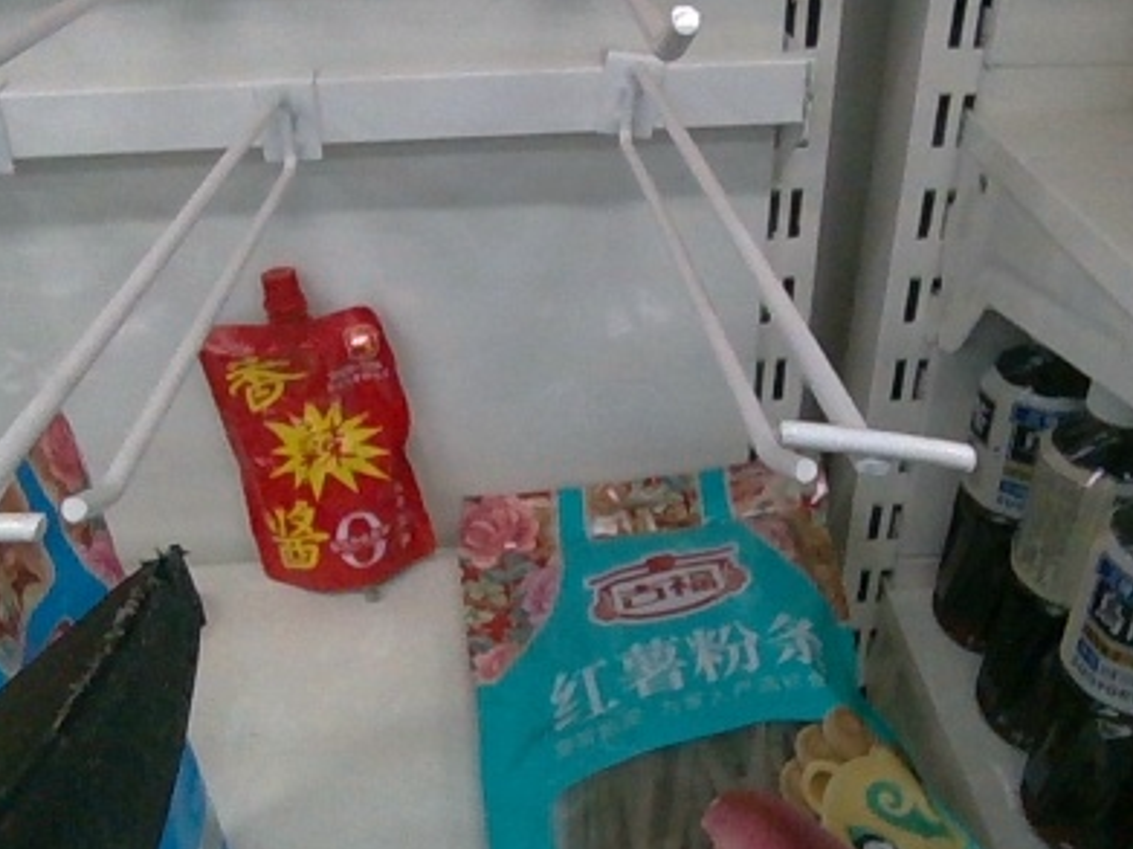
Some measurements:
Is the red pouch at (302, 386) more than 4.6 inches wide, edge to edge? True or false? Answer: false
